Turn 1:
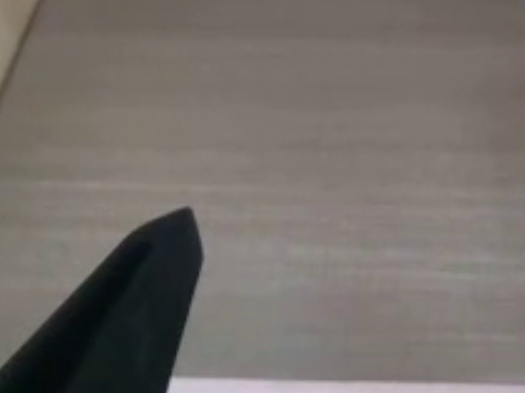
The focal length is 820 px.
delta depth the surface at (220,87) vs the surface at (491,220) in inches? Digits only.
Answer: 3.9
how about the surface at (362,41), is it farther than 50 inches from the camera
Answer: No
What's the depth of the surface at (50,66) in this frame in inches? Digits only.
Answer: 24.7
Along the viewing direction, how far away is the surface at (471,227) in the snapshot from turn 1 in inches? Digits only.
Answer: 19.4
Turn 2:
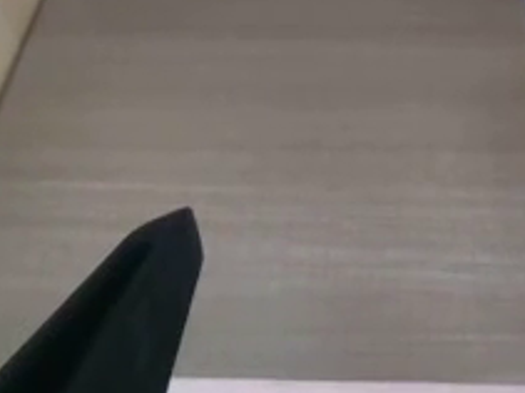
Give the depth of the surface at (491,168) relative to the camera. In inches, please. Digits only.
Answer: 20.5
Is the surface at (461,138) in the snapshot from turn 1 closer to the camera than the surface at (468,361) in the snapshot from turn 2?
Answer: No
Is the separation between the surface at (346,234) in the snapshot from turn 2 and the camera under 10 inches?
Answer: No
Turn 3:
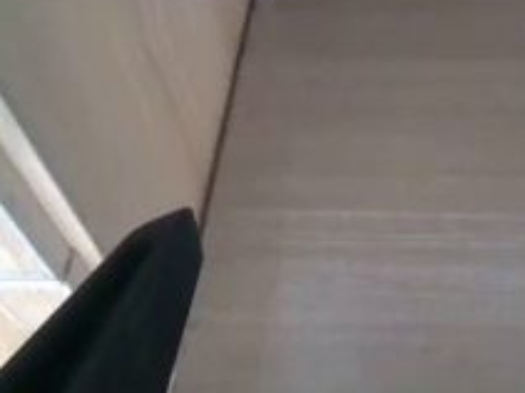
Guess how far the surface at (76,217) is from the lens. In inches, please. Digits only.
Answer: 14.7
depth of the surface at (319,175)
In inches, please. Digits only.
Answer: 21.1
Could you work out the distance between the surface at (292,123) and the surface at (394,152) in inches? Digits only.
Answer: 2.9
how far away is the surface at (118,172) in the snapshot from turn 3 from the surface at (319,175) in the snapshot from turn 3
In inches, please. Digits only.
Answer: 6.2
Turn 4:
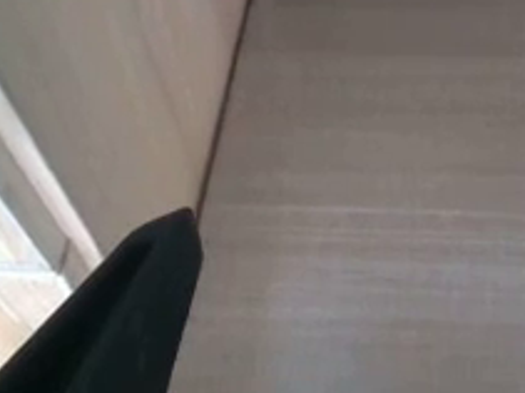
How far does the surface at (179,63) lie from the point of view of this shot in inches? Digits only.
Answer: 19.8
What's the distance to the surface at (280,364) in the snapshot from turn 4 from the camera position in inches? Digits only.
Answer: 18.0
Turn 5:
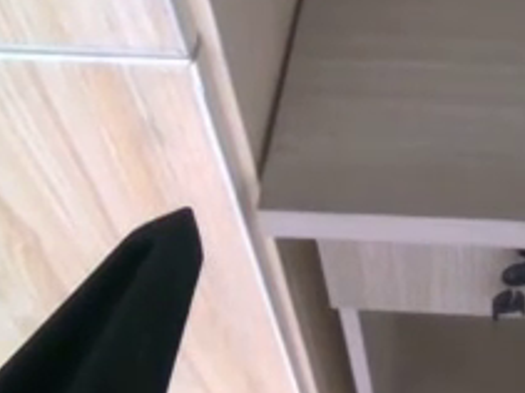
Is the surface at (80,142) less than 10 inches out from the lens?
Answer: No
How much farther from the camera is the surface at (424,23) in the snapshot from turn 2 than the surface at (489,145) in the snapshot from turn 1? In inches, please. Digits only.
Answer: 3.1
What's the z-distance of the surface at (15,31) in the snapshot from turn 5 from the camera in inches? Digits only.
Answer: 17.9
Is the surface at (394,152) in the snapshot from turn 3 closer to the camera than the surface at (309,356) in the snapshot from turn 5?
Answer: Yes
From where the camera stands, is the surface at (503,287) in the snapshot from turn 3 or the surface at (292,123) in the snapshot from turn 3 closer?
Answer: surface at (503,287) in the snapshot from turn 3
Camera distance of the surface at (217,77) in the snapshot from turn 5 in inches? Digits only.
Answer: 18.9
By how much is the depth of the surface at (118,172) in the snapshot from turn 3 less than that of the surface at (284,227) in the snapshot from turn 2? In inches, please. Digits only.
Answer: 3.9
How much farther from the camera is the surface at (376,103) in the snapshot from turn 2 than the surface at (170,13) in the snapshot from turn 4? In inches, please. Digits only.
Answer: 3.1
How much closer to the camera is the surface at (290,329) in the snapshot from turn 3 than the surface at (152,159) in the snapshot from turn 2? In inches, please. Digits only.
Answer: 3.7
